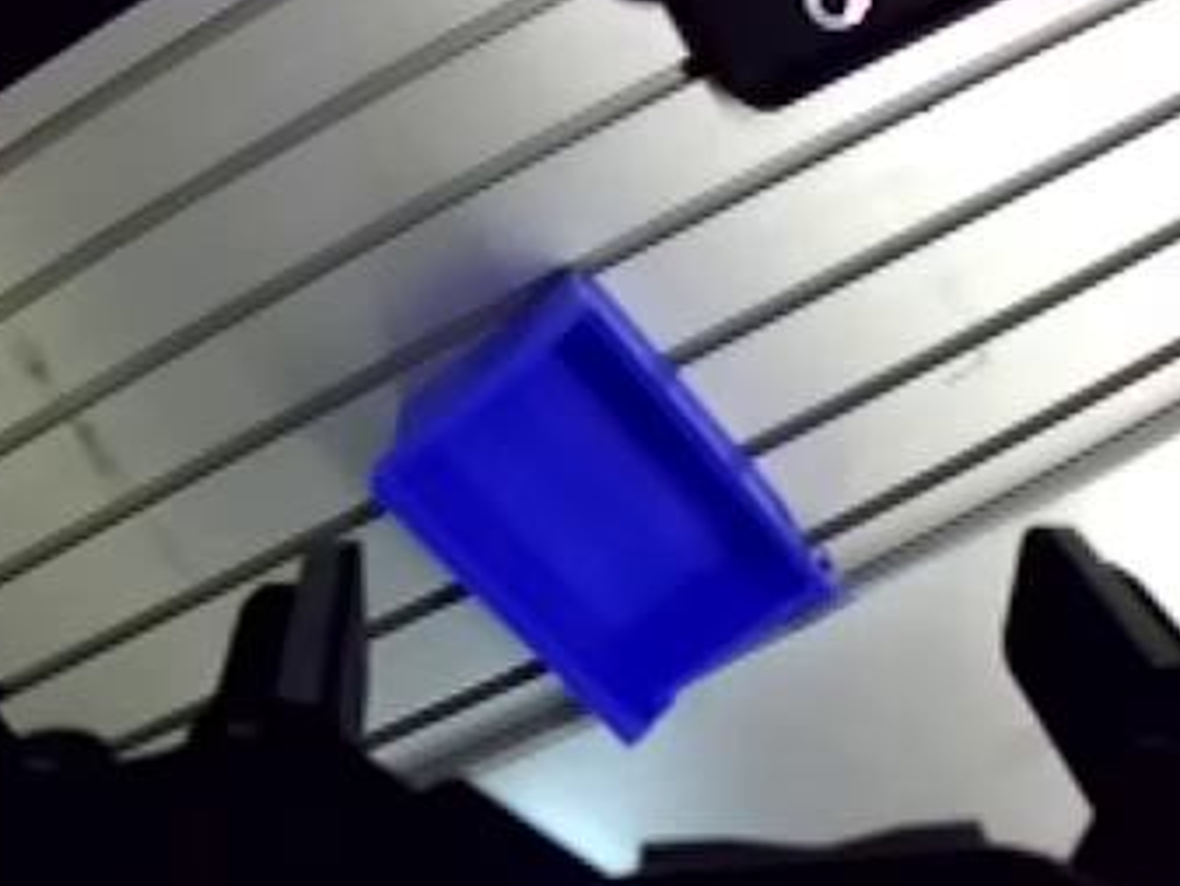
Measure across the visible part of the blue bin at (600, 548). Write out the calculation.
Real span ~ 10.8 cm
Edges: (490, 611), (712, 417)
Span in the image = sqrt((712 - 490)**2 + (611 - 417)**2) = 295 px
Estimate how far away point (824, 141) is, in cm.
50.2
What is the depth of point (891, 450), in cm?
54.1
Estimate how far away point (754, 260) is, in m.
0.517
